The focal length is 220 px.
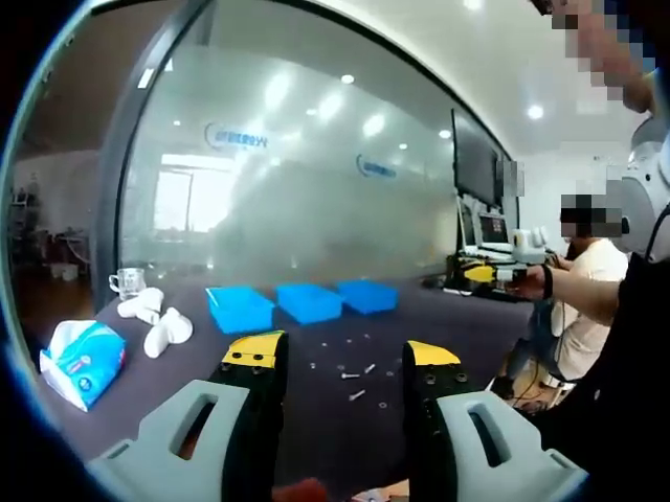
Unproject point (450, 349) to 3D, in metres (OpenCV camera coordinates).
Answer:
(0.202, 0.195, 0.340)

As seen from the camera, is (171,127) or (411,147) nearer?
(171,127)

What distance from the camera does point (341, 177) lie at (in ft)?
2.98

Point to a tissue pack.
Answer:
(82,361)

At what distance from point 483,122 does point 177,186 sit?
9.104 ft

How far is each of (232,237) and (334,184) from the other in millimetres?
453

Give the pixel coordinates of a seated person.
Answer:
[588,344]

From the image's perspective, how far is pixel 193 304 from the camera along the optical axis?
1.584ft

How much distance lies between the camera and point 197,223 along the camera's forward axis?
2.024ft

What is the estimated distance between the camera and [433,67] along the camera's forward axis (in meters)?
1.29

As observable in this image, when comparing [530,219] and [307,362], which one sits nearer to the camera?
[307,362]

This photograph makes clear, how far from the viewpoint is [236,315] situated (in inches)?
14.68

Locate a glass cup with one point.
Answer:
(128,282)

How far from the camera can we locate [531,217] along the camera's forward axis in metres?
2.38

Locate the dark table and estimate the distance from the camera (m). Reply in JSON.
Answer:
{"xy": [314, 408], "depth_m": 0.203}

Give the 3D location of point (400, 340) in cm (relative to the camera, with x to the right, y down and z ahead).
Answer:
(11.7, 19.0, 39.9)

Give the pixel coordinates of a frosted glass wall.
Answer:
(314, 188)

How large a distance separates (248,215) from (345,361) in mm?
585

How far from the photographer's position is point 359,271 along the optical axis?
98.8cm

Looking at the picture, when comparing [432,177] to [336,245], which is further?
[432,177]

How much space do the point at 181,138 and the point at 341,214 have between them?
0.70 metres

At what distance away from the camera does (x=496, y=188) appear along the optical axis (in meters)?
1.06
